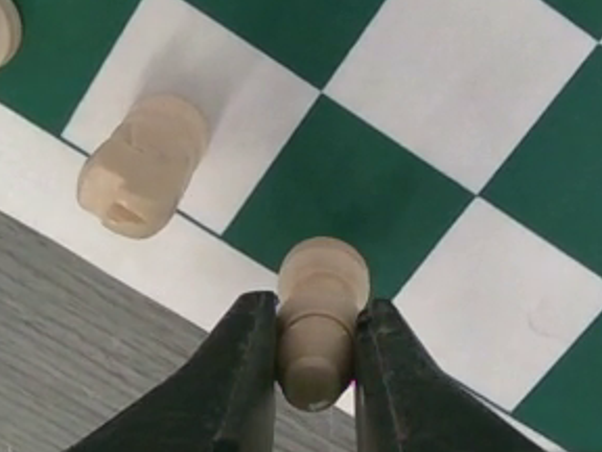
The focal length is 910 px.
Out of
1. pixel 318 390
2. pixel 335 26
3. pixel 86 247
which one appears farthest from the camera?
pixel 86 247

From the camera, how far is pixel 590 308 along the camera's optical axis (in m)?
0.186

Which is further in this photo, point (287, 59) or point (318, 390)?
point (287, 59)

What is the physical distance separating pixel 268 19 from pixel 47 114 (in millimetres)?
47

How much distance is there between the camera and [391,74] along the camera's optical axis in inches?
6.68

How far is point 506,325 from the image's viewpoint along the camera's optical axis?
0.619 feet

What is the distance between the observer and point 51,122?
0.581ft

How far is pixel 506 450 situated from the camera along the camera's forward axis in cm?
8.3

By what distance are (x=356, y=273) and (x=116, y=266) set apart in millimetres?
58

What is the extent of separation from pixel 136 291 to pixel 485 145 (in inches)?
3.08

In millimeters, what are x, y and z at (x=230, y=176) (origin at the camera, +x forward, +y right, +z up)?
(180, -14, 10)

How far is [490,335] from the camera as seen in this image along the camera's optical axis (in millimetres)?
190

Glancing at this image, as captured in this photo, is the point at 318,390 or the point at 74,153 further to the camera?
the point at 74,153

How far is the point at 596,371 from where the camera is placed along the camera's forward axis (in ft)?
0.630

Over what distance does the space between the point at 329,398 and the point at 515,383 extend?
7.3 cm

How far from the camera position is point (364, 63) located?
0.556ft

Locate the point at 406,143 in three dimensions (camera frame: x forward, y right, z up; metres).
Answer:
(0.175, 0.021, 0.016)

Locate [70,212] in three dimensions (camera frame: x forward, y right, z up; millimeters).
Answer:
(184, -46, 3)

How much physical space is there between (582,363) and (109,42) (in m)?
0.117

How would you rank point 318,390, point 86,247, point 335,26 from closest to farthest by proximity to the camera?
point 318,390, point 335,26, point 86,247

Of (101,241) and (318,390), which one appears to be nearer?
(318,390)

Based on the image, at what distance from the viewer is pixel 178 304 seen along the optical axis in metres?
0.191
